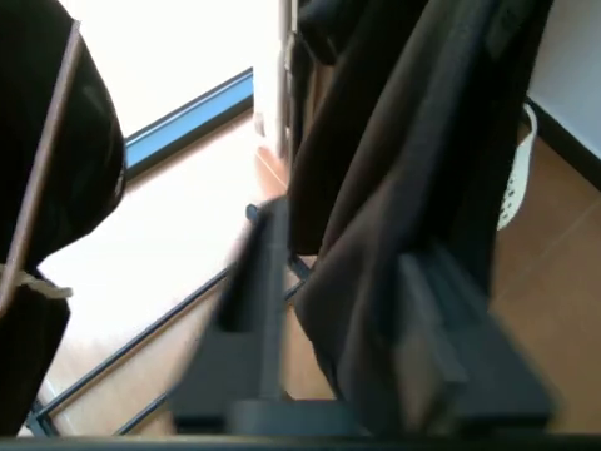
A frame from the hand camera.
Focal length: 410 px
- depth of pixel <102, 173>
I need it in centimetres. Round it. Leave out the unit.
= 49
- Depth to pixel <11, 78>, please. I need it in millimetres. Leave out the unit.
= 360
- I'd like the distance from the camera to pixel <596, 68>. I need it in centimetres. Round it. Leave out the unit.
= 116
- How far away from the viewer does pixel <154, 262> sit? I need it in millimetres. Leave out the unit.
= 1206
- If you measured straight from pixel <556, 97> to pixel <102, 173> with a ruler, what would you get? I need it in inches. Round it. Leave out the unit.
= 54
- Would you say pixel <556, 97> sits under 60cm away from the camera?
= no
